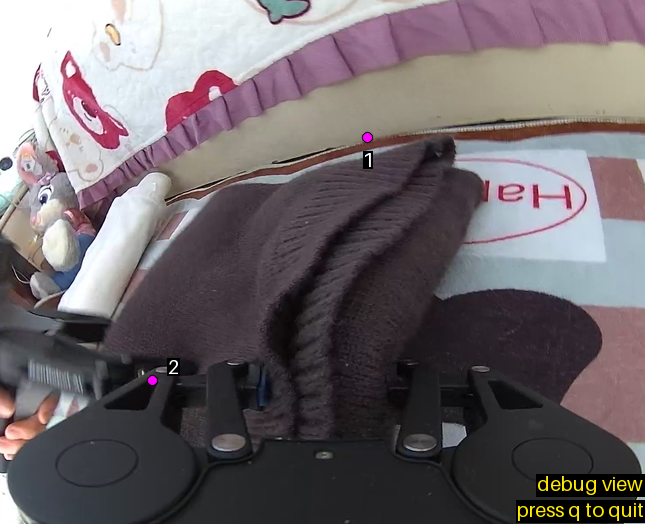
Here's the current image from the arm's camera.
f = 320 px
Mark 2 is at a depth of 7.8cm.
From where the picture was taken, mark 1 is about 34.5cm away.
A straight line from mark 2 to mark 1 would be 33.4cm long.
